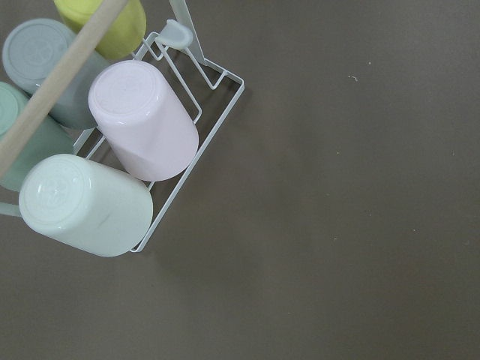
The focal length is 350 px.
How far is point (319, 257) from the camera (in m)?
0.373
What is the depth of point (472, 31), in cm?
40.8
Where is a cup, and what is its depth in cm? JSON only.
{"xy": [148, 129], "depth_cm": 25.4}
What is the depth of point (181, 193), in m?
0.395
